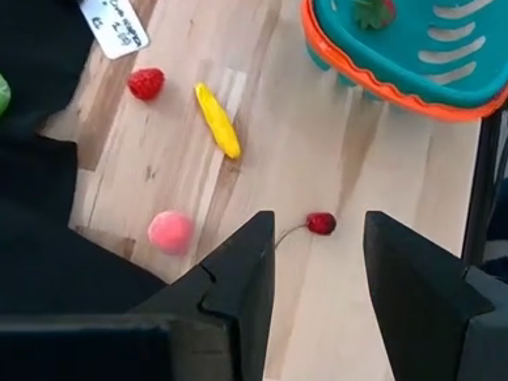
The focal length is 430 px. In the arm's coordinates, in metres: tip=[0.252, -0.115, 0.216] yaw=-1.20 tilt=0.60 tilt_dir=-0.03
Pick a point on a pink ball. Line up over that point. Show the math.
Pink ball: at (170, 229)
Where the gripper would land: (224, 242)
Offset right in the picture ≈ -0.041 m
Offset up in the picture ≈ 0.008 m
Picture right, in the arm's axes = (cos(yaw), sin(yaw)) = (cos(-1.20), sin(-1.20)) = (0.362, -0.932)
Picture up, in the arm's axes = (-sin(yaw), cos(yaw)) = (0.932, 0.362)
Move = offset right × picture right + offset up × picture up = -0.041 × (0.362, -0.932) + 0.008 × (0.932, 0.362) = (-0.007, 0.041) m
New position = tip + move = (0.252, -0.115) + (-0.007, 0.041) = (0.245, -0.074) m
Distance to move = √((-0.007)² + 0.041²) = 0.042 m
Lined up before the move (within 0.02 m)? 0.042 ≥ 0.02, so no
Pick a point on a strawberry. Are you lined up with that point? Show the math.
Strawberry: at (145, 84)
Where the gripper would land: (224, 242)
Offset right in the picture ≈ -0.066 m
Offset up in the picture ≈ 0.116 m
Picture right, in the arm's axes = (cos(yaw), sin(yaw)) = (cos(-1.20), sin(-1.20)) = (0.362, -0.932)
Picture up, in the arm's axes = (-sin(yaw), cos(yaw)) = (0.932, 0.362)
Move = offset right × picture right + offset up × picture up = -0.066 × (0.362, -0.932) + 0.116 × (0.932, 0.362) = (0.084, 0.104) m
New position = tip + move = (0.252, -0.115) + (0.084, 0.104) = (0.336, -0.011) m
Distance to move = √(0.084² + 0.104²) = 0.134 m
Lined up (within 0.02 m)? 0.134 ≥ 0.02, so no
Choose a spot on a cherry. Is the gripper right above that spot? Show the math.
Cherry: at (318, 223)
Where the gripper would land: (224, 242)
Offset right in the picture ≈ 0.074 m
Offset up in the picture ≈ 0.015 m
Picture right, in the arm's axes = (cos(yaw), sin(yaw)) = (cos(-1.20), sin(-1.20)) = (0.362, -0.932)
Picture up, in the arm's axes = (-sin(yaw), cos(yaw)) = (0.932, 0.362)
Move = offset right × picture right + offset up × picture up = 0.074 × (0.362, -0.932) + 0.015 × (0.932, 0.362) = (0.041, -0.064) m
New position = tip + move = (0.252, -0.115) + (0.041, -0.064) = (0.293, -0.179) m
Distance to move = √(0.041² + (-0.064)²) = 0.076 m
Lined up (within 0.02 m)? 0.076 ≥ 0.02, so no
